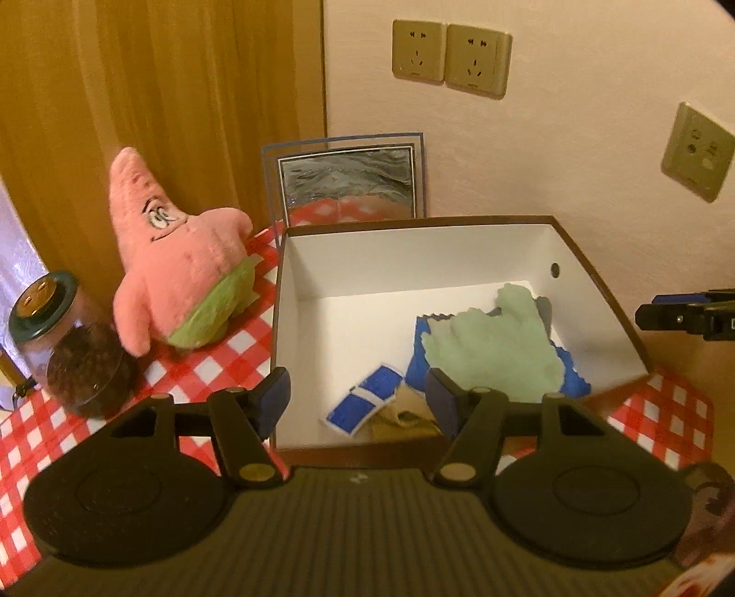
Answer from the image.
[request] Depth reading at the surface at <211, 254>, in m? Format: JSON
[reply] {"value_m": 0.343}
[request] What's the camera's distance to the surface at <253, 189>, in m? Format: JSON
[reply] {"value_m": 0.514}
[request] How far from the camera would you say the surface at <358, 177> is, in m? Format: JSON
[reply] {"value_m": 0.446}
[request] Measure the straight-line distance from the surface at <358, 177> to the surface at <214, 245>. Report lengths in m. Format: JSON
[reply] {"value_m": 0.210}
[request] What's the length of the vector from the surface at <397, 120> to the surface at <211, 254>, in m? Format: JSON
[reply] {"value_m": 0.337}
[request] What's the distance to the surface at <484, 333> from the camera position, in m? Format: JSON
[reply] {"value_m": 0.350}
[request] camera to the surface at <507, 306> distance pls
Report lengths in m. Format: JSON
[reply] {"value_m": 0.392}
